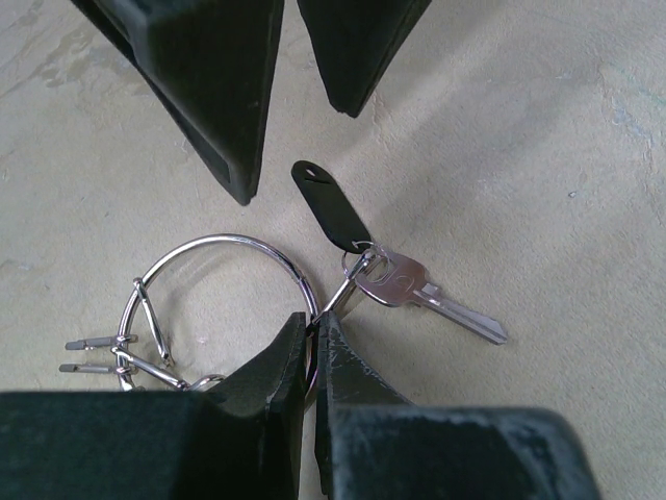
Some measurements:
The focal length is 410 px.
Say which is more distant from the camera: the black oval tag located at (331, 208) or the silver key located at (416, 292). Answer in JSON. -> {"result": "black oval tag"}
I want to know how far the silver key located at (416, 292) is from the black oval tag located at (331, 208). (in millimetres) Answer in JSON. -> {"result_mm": 49}
